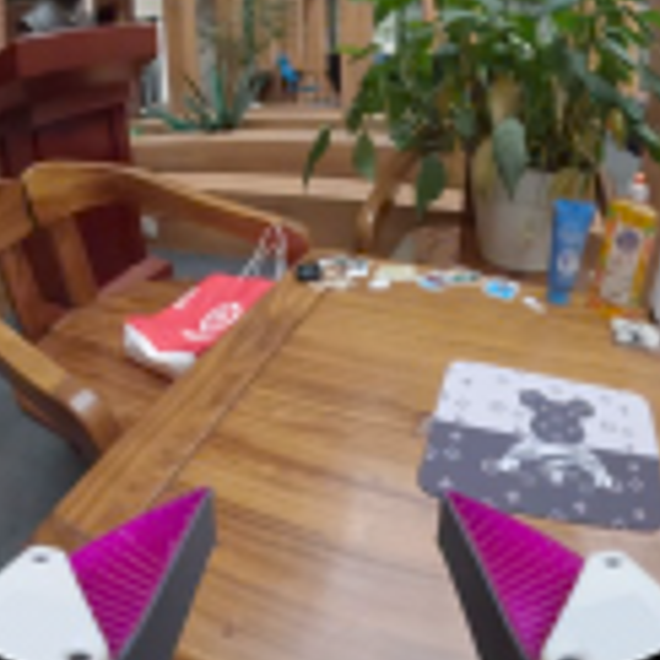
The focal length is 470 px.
**Question:** how far away is point (581, 18) from the camera in this shot
In cm, please. Number only.
**Answer:** 82.6

**Question:** how far away is point (83, 100) from the camera in this shot
In cm, please. Number only.
**Answer:** 131.2

**Question:** how far away is point (354, 440) from the camera in this shot
In cm, please. Number only.
**Answer:** 45.1

**Question:** how far away is point (641, 278) from the camera in this shot
In cm, please. Number only.
**Answer:** 59.1

